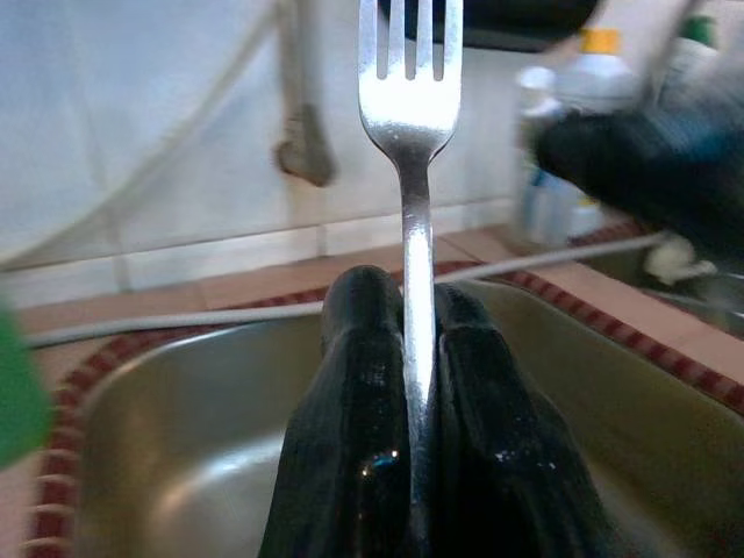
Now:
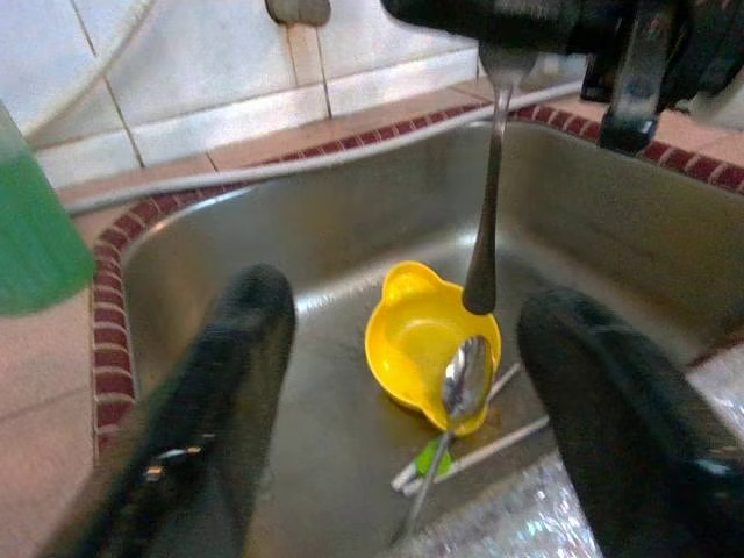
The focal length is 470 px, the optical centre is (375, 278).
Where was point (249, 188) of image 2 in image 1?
[232, 329]
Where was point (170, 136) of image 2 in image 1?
[160, 265]
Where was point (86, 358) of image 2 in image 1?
[14, 555]
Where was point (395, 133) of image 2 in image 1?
hidden
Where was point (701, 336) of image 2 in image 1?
[683, 538]
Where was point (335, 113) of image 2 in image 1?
[327, 253]
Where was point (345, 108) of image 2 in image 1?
[338, 250]
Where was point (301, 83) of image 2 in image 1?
[299, 224]
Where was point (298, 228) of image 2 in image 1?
[276, 371]
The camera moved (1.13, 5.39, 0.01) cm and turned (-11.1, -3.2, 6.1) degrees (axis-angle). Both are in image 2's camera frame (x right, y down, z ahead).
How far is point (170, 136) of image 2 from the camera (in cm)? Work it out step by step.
In image 1: (160, 265)
Lens distortion: small
Without the rotation = (160, 265) rotated by (11.1, 3.2, -6.1) degrees = (182, 196)
Parallax in y = 196 − 136 = 60 px
Pixels from centre = 196 − 278 = -82 px
Depth = (focal length × move down − pixels from centre × move ahead) ÷ parallax = (470 × 5.39 − (-82) × 0.01) ÷ 60 = (2533.3 − (-0.82)) ÷ 60 = 2534.12 ÷ 60 = 42.2 cm
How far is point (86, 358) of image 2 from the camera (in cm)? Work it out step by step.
In image 1: (14, 555)
Lens distortion: small
Without the rotation = (14, 555) rotated by (11.1, 3.2, -6.1) degrees = (107, 466)
Parallax in y = 466 − 358 = 108 px
Pixels from centre = 466 − 278 = 188 px
Depth = (focal length × move down − pixels from centre × move ahead) ÷ parallax = (470 × 5.39 − 188 × 0.01) ÷ 108 = (2533.3 − 1.88) ÷ 108 = 2531.42 ÷ 108 = 23.4 cm
